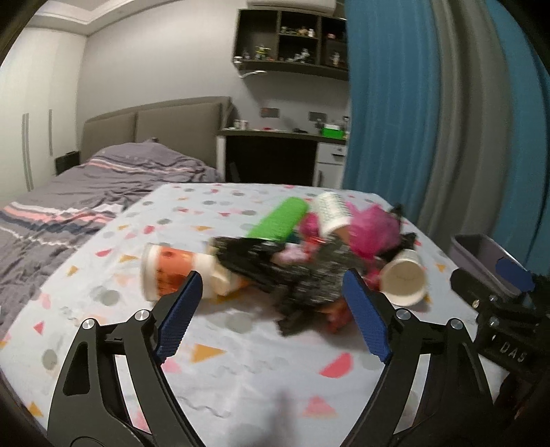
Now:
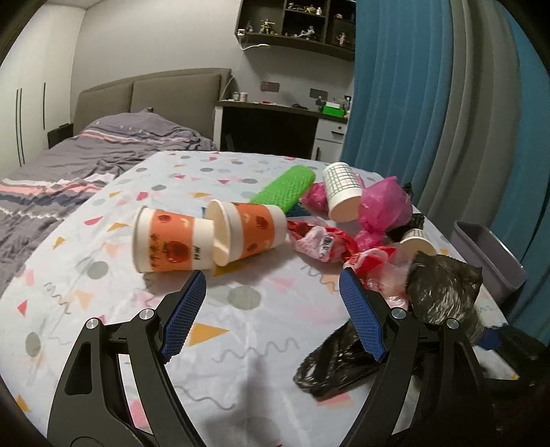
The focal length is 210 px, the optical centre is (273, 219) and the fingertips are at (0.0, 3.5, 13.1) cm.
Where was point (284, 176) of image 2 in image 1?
[280, 206]
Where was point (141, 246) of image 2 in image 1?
[148, 278]
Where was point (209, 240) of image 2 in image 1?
[210, 272]
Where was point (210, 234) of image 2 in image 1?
[210, 268]
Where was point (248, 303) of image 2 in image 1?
[244, 327]
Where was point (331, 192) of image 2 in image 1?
[323, 221]
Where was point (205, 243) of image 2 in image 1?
[205, 276]
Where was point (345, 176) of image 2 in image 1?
[336, 205]
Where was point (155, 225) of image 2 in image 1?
[160, 260]
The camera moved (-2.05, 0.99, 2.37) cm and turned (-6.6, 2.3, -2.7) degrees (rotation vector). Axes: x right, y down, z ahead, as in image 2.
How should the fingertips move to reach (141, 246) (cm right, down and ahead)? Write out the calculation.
Match in image 1: (148, 278)
Lens distortion: too large to triangulate
Estimated depth ≈ 16.0 cm
Right of the camera ≈ -11.9 cm
Down from the camera ≈ 2.5 cm
Offset = (right, down, depth) - fingertips = (-11.9, 2.5, 16.0) - (0.0, 3.5, 13.1) = (-11.9, -1.0, 2.9) cm
Between the fingers? no
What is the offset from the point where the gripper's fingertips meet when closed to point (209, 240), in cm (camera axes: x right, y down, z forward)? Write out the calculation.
Match in image 1: (210, 272)
Lens distortion: too large to triangulate
Estimated depth ≈ 19.1 cm
Right of the camera ≈ -6.0 cm
Down from the camera ≈ 2.0 cm
Offset = (right, down, depth) - fingertips = (-6.0, 2.0, 19.1) - (0.0, 3.5, 13.1) = (-6.0, -1.5, 6.0) cm
Between the fingers? no
